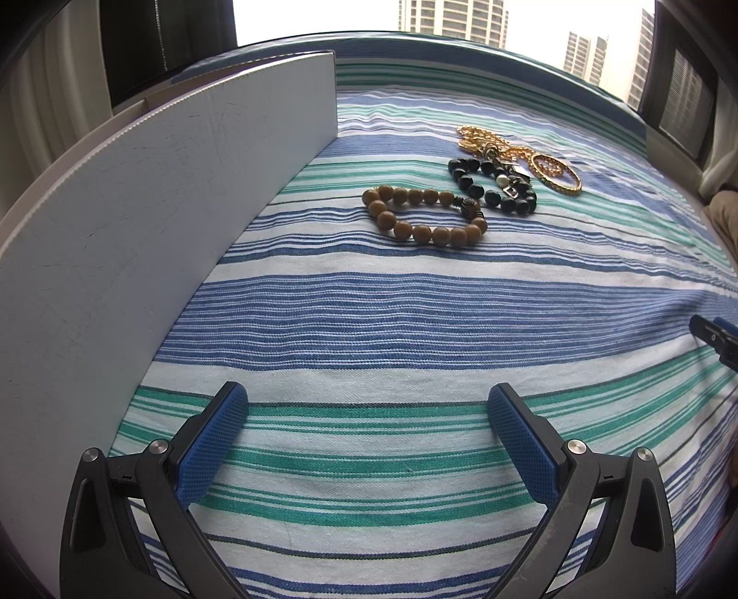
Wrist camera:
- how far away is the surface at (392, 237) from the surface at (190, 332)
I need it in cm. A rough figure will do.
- approx. 14 centimeters
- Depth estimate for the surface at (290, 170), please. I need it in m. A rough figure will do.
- approx. 0.22 meters
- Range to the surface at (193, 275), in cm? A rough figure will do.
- approx. 15 centimeters
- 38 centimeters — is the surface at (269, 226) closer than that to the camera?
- yes
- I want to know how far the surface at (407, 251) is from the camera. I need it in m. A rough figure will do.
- approx. 0.17 meters
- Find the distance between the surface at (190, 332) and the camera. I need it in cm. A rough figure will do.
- approx. 14 centimeters
